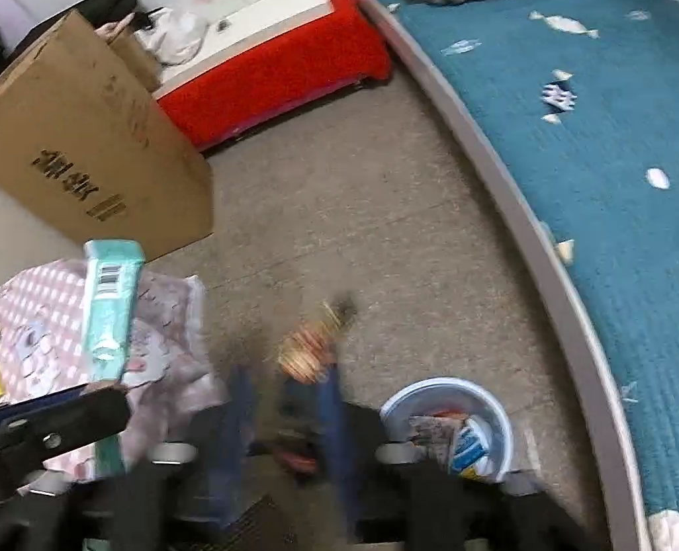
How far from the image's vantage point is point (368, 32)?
1187 mm

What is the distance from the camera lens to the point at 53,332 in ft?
1.20

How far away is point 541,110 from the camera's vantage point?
63.7 cm

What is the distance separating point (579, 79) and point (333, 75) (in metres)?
0.89

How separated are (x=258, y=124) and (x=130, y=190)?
63.0cm

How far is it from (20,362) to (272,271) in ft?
2.79

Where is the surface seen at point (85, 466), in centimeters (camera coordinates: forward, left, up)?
(27.9, 21.8, -17.1)

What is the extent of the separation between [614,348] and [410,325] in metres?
0.58

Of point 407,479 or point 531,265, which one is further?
point 531,265

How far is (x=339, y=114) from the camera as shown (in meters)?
1.41

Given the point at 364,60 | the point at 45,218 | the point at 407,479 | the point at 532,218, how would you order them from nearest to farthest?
1. the point at 407,479
2. the point at 532,218
3. the point at 45,218
4. the point at 364,60

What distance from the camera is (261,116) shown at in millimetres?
1381

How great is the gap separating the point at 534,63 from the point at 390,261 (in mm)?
624

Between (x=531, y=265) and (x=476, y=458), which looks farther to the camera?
(x=476, y=458)

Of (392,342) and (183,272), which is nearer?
(392,342)

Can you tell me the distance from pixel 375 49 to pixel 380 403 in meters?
1.12

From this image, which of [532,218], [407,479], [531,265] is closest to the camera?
[407,479]

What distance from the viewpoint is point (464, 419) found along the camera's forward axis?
0.79 m

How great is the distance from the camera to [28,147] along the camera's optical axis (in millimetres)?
827

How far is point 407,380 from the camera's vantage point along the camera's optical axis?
933 mm

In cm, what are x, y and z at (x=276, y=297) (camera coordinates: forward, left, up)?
(114.4, 17.8, -6.3)

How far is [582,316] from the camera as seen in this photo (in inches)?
19.64

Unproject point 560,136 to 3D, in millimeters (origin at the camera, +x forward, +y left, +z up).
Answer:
(602, -387, 234)
